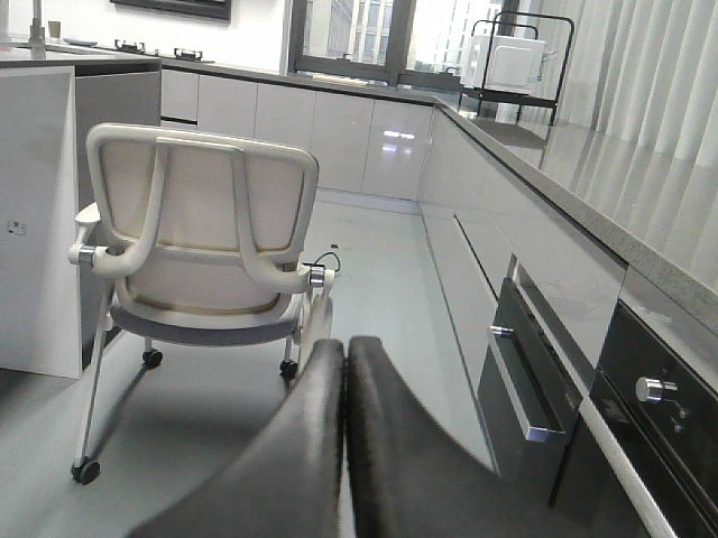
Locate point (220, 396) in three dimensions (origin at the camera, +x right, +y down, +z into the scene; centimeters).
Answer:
(-38.2, 46.0, 167.1)

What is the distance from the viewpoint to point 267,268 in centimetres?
111.9

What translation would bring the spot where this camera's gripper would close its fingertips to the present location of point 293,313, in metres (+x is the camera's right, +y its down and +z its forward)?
(-0.126, 0.132, 1.161)

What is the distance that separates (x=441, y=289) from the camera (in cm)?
267.0

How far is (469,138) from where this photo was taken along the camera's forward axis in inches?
91.90

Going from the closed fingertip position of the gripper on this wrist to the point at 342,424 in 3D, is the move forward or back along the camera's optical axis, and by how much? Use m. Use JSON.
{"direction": "back", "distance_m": 0.025}

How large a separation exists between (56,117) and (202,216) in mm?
634

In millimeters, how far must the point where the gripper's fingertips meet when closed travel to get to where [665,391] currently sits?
701

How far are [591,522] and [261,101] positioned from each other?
11.144 feet

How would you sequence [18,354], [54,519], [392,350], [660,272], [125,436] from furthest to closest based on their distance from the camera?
[392,350]
[18,354]
[125,436]
[54,519]
[660,272]

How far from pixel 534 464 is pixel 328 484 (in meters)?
1.187

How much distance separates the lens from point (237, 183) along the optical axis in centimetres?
103.0

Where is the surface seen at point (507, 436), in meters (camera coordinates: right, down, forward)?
(0.380, 0.461, 1.331)

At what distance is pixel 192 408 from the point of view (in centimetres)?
160.3

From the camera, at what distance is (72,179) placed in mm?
1475

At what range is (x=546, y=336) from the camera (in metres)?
1.128

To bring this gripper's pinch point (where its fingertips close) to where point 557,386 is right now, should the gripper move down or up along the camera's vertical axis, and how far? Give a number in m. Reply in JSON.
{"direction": "down", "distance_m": 0.237}

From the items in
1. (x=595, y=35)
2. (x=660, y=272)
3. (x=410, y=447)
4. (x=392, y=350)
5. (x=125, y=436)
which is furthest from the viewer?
(x=595, y=35)

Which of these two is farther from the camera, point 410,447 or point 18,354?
point 18,354

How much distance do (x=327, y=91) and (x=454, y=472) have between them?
3827 millimetres

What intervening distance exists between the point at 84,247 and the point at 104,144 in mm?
265

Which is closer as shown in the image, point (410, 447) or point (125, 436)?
point (410, 447)

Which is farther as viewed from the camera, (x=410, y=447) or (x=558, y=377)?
(x=558, y=377)

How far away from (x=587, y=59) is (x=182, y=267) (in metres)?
2.466

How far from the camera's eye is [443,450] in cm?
7.6

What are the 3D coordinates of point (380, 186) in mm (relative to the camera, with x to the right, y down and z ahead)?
(238, -406, 3976)

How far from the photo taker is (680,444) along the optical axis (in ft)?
2.117
